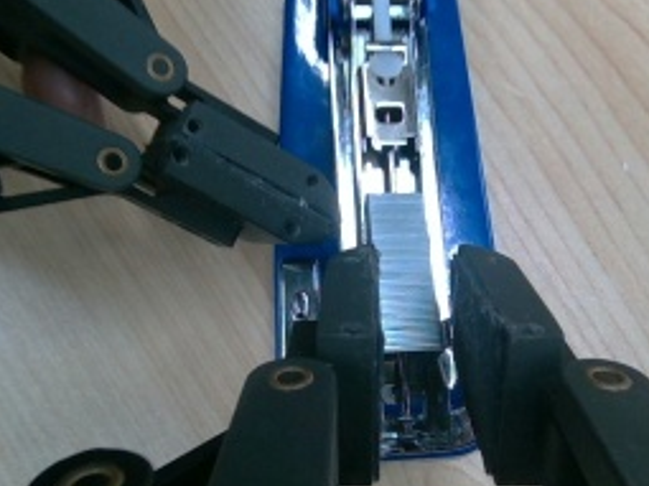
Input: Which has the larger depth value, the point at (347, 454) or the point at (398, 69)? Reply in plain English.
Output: Out of the point at (347, 454) and the point at (398, 69), the one further from the camera is the point at (398, 69).
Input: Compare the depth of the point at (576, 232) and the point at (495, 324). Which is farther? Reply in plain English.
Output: Between the point at (576, 232) and the point at (495, 324), the more distant from the lens is the point at (576, 232).
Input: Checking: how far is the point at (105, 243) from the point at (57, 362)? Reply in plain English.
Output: The segment joining the point at (105, 243) and the point at (57, 362) has a length of 3.3 cm.
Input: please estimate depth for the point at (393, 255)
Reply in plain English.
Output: The picture puts the point at (393, 255) at a depth of 9.8 cm.
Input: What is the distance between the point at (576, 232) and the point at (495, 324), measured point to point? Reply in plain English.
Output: A string stretched from the point at (576, 232) to the point at (495, 324) would measure 9.5 cm.
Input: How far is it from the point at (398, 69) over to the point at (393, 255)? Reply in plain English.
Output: The vector from the point at (398, 69) to the point at (393, 255) has a length of 4.8 cm.
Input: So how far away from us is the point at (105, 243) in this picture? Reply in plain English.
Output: The estimated depth of the point at (105, 243) from the camera is 15.3 cm.
